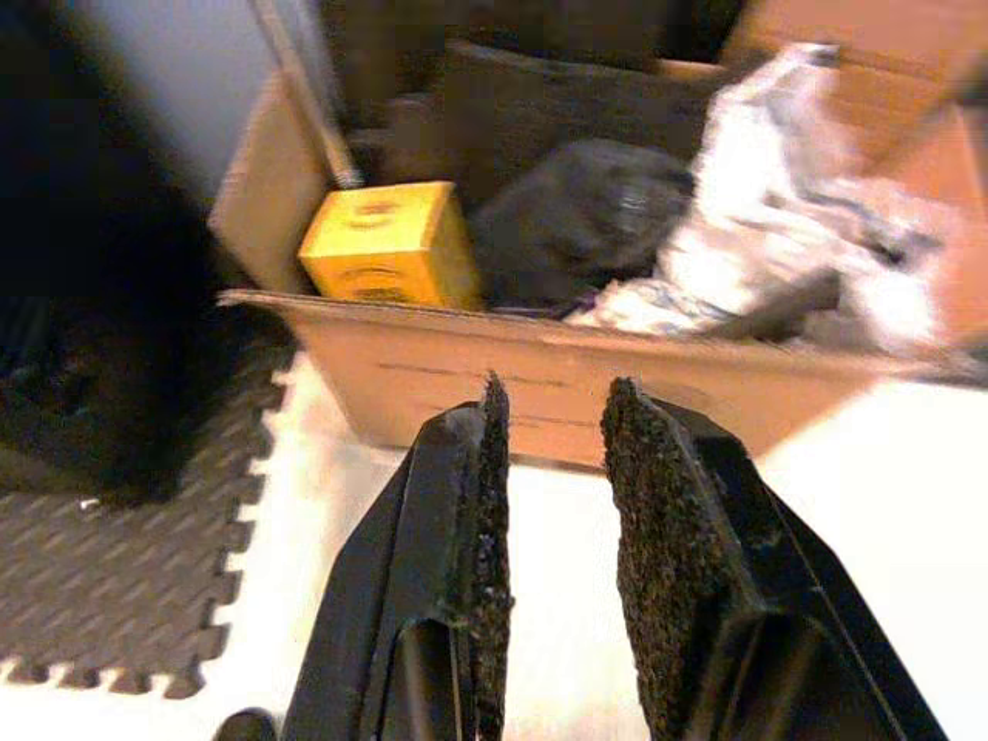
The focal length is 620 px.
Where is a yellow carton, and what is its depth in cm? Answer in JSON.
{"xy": [388, 249], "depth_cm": 42.8}
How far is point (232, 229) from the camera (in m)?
0.389
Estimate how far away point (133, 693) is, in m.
0.624
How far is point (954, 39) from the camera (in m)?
0.380
